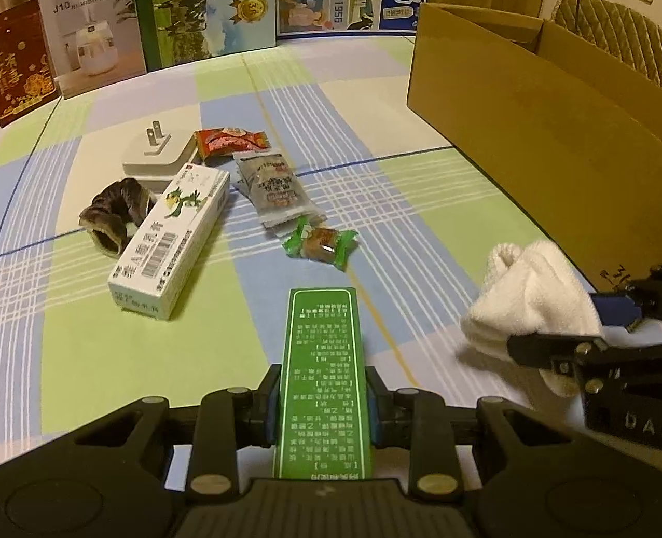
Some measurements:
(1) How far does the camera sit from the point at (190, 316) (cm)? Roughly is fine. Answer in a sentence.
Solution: The z-distance from the camera to the point at (190, 316) is 23 centimetres.
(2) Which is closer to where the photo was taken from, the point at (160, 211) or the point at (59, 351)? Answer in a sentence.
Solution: Weighing the point at (160, 211) against the point at (59, 351) for camera distance, the nearer is the point at (59, 351).
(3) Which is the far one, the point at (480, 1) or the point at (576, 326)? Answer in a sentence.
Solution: Of the two, the point at (480, 1) and the point at (576, 326), the farther is the point at (480, 1).
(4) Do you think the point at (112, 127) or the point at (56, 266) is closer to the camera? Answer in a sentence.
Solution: Comparing the point at (112, 127) with the point at (56, 266), the nearer to the camera is the point at (56, 266).
